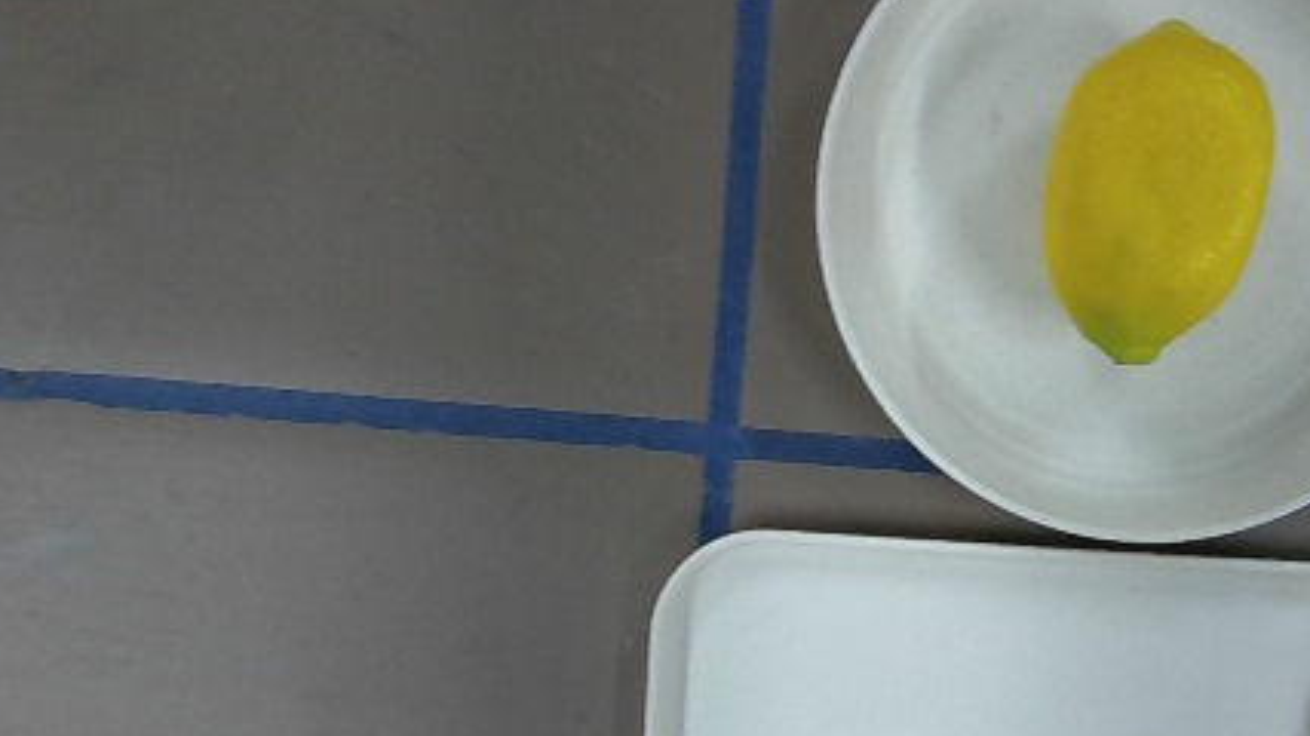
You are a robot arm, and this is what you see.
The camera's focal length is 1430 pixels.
### Width of the lemon at column 1161, row 170 greater than 10 centimeters? (yes/no)
No

### How long is the lemon at column 1161, row 170 please? Answer in cm.
Around 8.9 centimeters

### For this image, determine the depth of the lemon at column 1161, row 170. Answer in cm.
Around 37.6 centimeters

